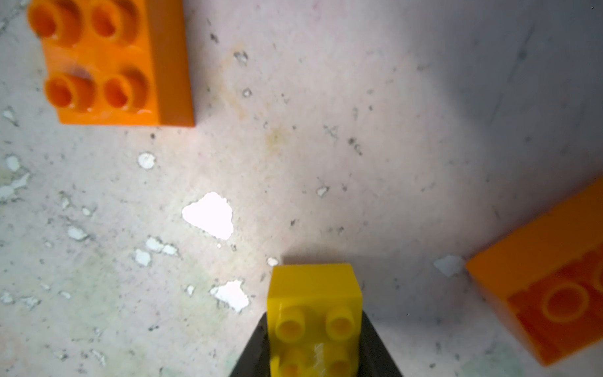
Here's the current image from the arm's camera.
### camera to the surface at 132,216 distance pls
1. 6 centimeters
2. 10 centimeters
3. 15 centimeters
2. 10 centimeters

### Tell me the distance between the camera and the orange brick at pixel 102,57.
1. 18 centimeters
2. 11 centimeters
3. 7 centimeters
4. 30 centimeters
3. 7 centimeters

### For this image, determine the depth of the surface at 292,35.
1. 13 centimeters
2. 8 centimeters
2. 8 centimeters

